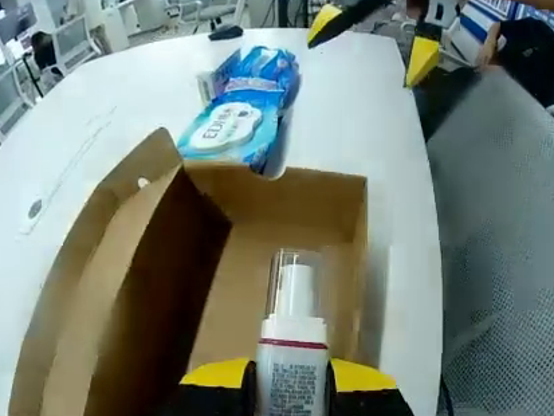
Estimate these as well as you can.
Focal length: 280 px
1. Estimate the camera's range to the spot at pixel x=121, y=220. Give it in metres. Answer in JSON.
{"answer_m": 0.262}
2. Tell me the distance from the viewpoint to the spot at pixel x=126, y=137. Give it in metres. Answer in JSON.
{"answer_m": 0.428}
3. How far does the camera sit from the spray bottle at pixel x=289, y=412, in metres? Answer in JSON.
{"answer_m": 0.083}
4. Of the spot at pixel x=77, y=199 and the spot at pixel x=240, y=207, is the latter farther from the camera? Answer in JSON.
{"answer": false}
5. Can you tell how far the spot at pixel x=197, y=168 is from the camera, in metres? Answer in JSON.
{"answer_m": 0.226}
6. how far between the spot at pixel x=511, y=294 and the spray bottle at pixel x=289, y=412
Give it in metres. Answer in JSON.
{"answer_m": 0.243}
7. distance from camera to the spot at pixel x=412, y=365, in metres? Answer in JSON.
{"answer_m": 0.193}
